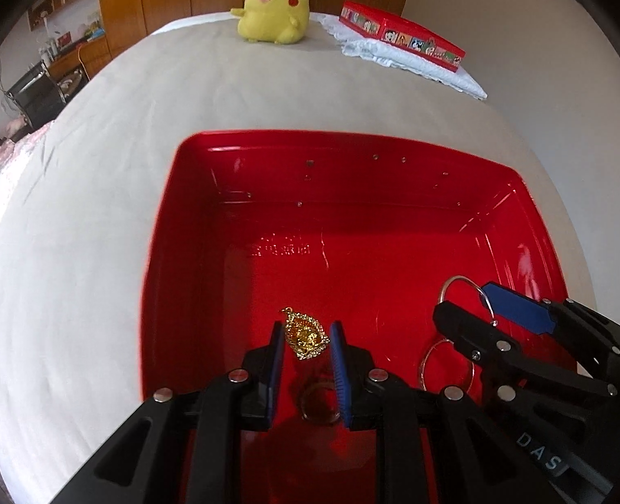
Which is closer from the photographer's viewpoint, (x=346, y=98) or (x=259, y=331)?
(x=259, y=331)

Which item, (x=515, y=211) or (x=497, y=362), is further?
(x=515, y=211)

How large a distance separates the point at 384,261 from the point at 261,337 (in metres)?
0.098

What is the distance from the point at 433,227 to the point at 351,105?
6.84 inches

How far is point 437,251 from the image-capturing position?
18.2cm

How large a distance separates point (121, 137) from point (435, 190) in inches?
12.43

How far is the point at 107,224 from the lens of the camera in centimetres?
15.3

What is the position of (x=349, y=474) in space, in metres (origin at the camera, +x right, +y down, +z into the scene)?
(0.025, 0.136, 0.107)

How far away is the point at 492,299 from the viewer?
12.9 centimetres

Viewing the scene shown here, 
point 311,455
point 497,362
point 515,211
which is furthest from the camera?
point 515,211

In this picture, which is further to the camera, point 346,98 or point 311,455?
point 346,98

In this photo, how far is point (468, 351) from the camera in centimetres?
8.8

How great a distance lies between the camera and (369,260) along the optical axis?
0.557ft

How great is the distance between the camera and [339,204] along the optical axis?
184 millimetres

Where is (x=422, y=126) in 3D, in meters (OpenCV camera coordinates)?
(0.142, -0.160, 0.264)

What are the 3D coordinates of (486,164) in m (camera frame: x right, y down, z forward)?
(0.133, -0.068, 0.146)

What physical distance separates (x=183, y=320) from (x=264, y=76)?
0.308 metres

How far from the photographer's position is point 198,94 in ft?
0.774

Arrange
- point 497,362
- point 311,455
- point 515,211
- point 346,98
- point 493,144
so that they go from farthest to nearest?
1. point 493,144
2. point 346,98
3. point 515,211
4. point 311,455
5. point 497,362

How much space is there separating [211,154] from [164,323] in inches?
3.67

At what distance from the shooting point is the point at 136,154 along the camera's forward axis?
186 mm

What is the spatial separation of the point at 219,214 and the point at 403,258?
135mm

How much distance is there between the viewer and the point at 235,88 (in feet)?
0.809
